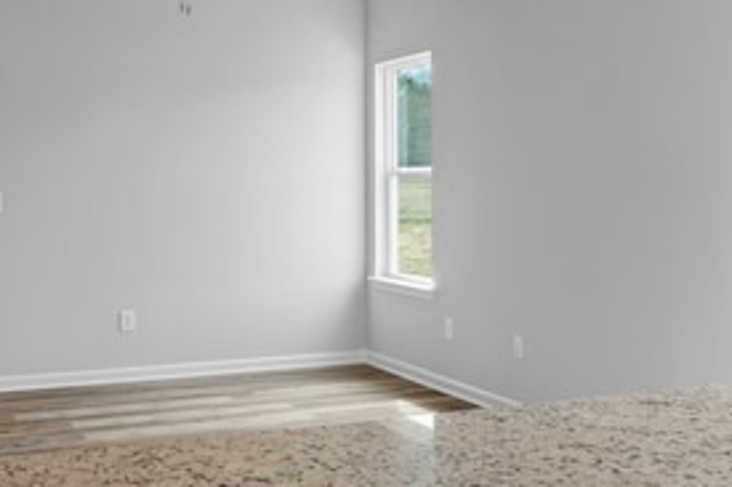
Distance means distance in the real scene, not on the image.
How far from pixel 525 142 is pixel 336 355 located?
8.11 feet

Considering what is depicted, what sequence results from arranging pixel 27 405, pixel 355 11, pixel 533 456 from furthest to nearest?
1. pixel 355 11
2. pixel 27 405
3. pixel 533 456

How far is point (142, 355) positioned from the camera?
7.34m

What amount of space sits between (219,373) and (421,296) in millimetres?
1385

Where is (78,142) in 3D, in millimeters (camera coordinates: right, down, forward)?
(-1699, -605, 7115)

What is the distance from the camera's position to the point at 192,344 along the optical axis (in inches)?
293

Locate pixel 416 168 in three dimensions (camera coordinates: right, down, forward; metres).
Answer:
(0.32, -0.47, 7.37)

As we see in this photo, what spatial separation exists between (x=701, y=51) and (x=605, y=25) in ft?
2.38

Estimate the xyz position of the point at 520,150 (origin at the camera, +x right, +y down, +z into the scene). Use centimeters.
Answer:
(79, -47, 598)

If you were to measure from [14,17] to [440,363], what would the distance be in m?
3.18

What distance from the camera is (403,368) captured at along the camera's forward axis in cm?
733

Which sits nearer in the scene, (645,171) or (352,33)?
(645,171)

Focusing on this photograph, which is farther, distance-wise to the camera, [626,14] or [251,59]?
[251,59]

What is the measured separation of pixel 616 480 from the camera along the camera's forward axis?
4.28 ft

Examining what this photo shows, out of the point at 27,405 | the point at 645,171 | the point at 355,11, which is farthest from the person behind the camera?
the point at 355,11

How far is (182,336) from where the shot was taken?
742cm

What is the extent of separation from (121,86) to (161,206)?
30.1 inches

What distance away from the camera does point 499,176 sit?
620 cm

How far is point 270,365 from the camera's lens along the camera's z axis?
7628mm

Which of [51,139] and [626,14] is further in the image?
[51,139]

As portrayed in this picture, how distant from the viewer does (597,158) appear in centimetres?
531

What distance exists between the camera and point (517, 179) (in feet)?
19.7

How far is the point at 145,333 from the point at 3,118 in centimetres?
153
